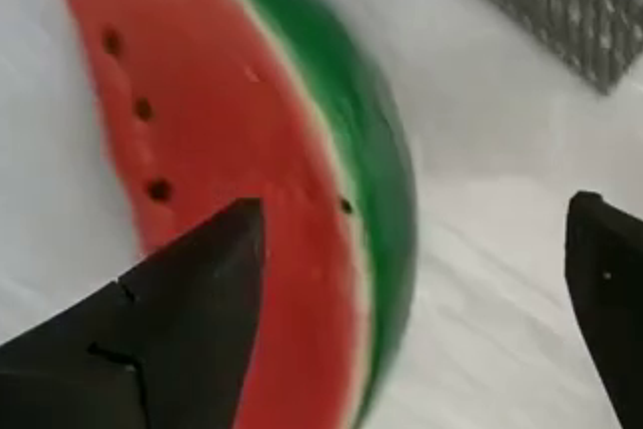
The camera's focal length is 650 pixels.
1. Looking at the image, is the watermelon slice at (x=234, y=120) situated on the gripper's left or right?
left
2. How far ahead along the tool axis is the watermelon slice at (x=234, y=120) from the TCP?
0.020 m
